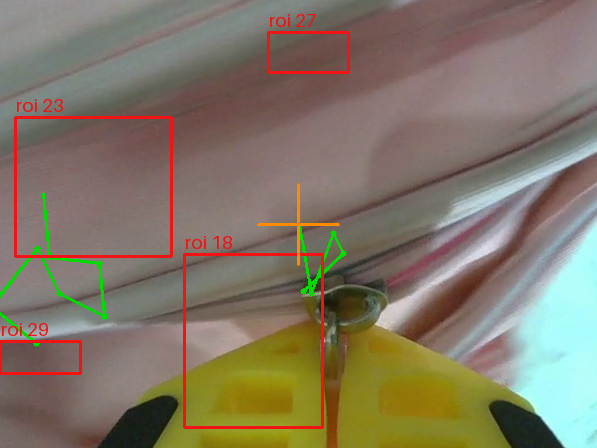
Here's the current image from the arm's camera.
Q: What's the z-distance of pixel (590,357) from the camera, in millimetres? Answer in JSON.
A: {"value_mm": 213}
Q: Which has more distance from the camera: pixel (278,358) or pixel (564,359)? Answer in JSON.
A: {"value": "pixel (564,359)"}
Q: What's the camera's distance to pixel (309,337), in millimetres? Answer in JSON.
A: {"value_mm": 84}
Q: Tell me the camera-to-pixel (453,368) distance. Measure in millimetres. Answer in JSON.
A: {"value_mm": 73}
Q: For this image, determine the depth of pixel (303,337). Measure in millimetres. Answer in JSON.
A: {"value_mm": 84}
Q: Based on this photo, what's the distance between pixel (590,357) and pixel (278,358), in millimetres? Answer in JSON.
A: {"value_mm": 200}
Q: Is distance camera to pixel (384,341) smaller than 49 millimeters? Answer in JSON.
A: {"value": false}
